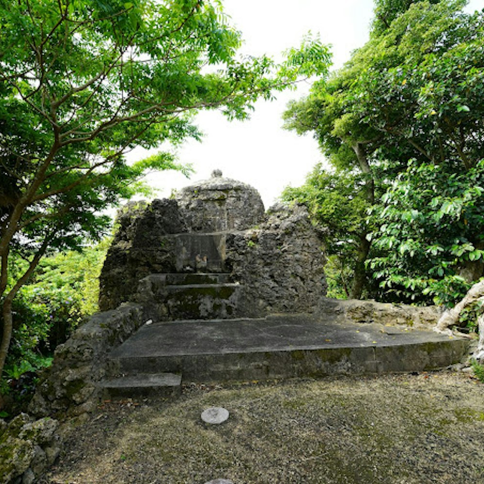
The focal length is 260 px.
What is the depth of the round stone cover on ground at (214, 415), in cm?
239.1
